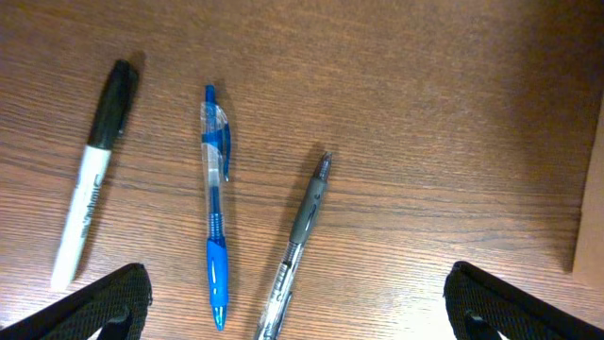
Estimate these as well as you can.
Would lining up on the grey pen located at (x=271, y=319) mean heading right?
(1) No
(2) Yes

(1)

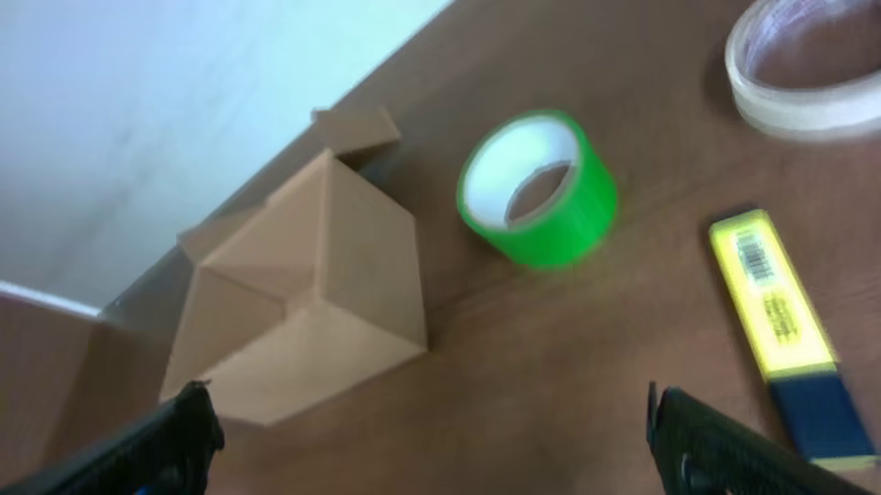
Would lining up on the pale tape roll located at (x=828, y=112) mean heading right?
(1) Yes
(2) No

(1)

